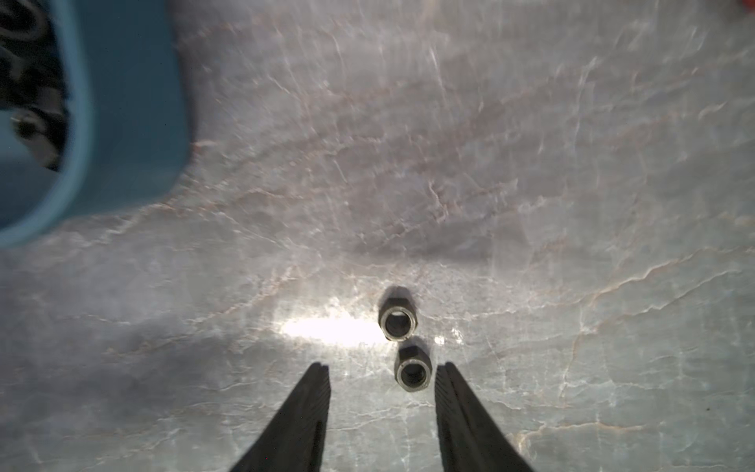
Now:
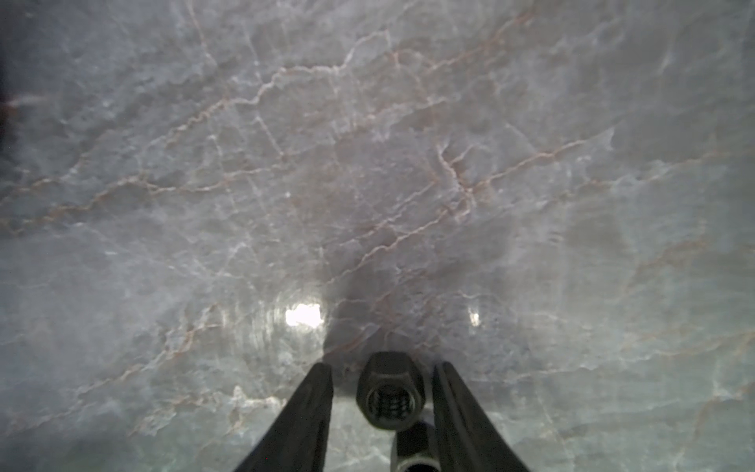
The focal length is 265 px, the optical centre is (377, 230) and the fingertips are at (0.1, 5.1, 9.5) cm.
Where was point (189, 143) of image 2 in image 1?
[295, 172]
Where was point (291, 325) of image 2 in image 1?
[340, 280]
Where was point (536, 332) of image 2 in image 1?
[481, 289]
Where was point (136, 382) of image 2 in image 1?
[236, 315]
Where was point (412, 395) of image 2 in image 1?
[410, 318]
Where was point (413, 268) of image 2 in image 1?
[413, 248]
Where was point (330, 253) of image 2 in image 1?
[367, 237]
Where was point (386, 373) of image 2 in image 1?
[395, 305]
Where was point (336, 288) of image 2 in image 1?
[369, 258]
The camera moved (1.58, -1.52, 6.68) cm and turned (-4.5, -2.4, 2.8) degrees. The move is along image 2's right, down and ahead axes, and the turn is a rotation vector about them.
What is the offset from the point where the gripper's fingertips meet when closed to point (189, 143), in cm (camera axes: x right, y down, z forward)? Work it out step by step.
Same point in image 1: (295, 172)
Lens distortion: small
With the camera's turn undone = (295, 172) rotated by (4.5, 2.4, -2.8) degrees = (302, 155)
Disparity in x = 302 − 189 = 113 px
Pixels from centre = 302 − 377 = -75 px
Depth = (focal length × move right − pixels from centre × move ahead) / disparity = (265 × 1.58 − (-75) × 6.68) / 113 = (418.7 − (-501)) / 113 = 919.7 / 113 = 8.1 cm
Right of the camera ≈ -5.8 cm
Down from the camera ≈ -2.5 cm
From the fingertips = (right, down, depth) − fingertips = (-5.8, -2.5, 8.1) − (0.1, 5.1, 9.5) = (-5.9, -7.6, -1.4) cm
If I closed now, would that point be between the fingertips? no
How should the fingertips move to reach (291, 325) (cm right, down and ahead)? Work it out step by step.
Same point in image 1: (340, 280)
Lens distortion: small
With the camera's turn undone = (340, 280) rotated by (4.5, 2.4, -2.8) degrees = (354, 260)
Disparity in y = 260 − 325 = -65 px
Pixels from centre = 260 − 230 = 30 px
Depth = (focal length × move down − pixels from centre × move ahead) / disparity = (265 × (-1.52) − 30 × 6.68) / (-65) = (-402.8 − 200.4) / (-65) = -603.2 / (-65) = 9.3 cm
Right of the camera ≈ -3.0 cm
Down from the camera ≈ 3.1 cm
From the fingertips = (right, down, depth) − fingertips = (-3.0, 3.1, 9.3) − (0.1, 5.1, 9.5) = (-3.1, -2.0, -0.2) cm
If I closed now, would that point be between the fingertips? no
